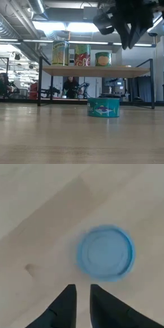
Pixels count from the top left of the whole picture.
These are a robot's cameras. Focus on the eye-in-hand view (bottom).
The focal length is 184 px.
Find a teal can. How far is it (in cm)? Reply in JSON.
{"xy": [104, 253], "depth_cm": 22.1}
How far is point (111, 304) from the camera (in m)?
0.08
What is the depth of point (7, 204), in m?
0.24
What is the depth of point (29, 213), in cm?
23.8
